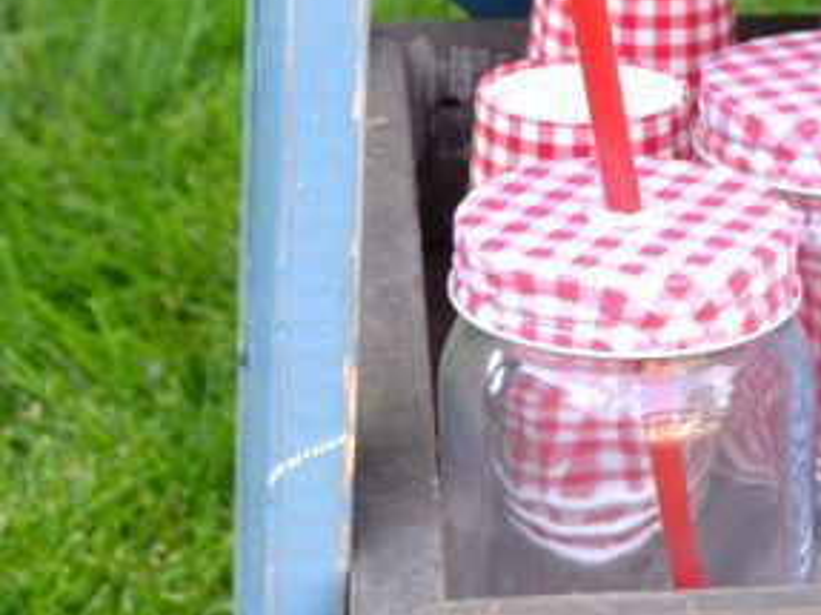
<question>How far is the red and white checkered lid located at (622, 261) from where the picture was taken (mm)? Format: JSON</question>
<answer>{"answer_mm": 1048}</answer>
